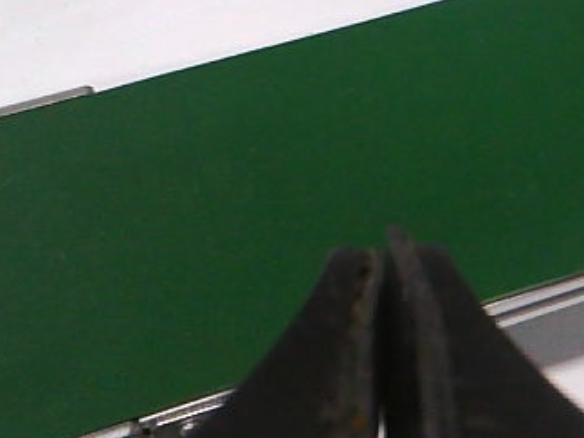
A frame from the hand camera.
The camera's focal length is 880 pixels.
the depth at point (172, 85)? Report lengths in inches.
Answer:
Approximately 15.2 inches.
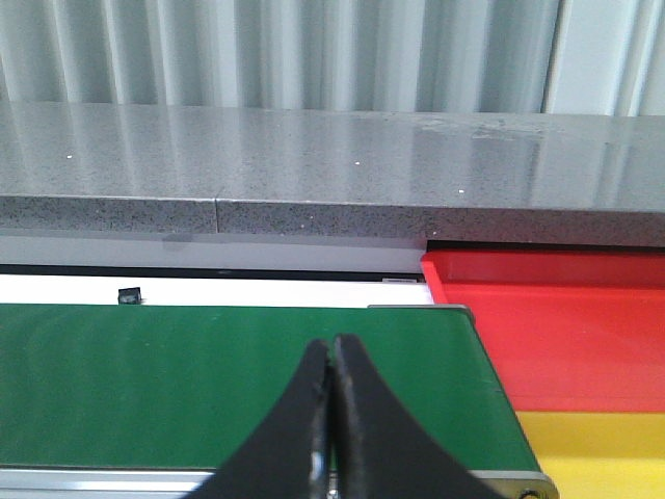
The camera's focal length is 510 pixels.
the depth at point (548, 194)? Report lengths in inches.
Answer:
Approximately 21.6 inches.
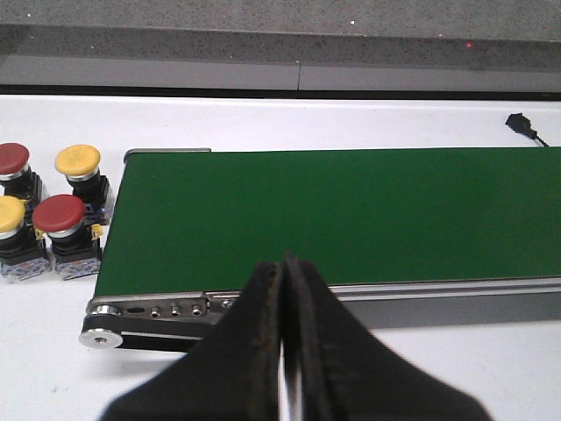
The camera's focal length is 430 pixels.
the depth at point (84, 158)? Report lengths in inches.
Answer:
Approximately 15.2 inches.
